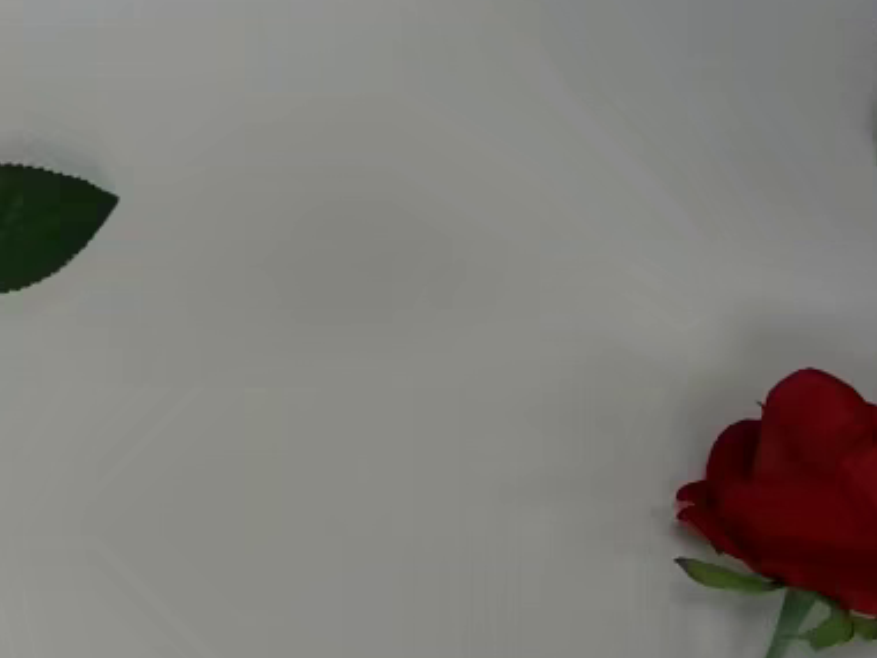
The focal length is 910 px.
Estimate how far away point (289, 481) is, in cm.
30.3
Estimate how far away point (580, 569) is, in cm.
31.0
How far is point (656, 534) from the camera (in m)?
0.316
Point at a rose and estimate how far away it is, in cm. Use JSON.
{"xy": [818, 492], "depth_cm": 26.7}
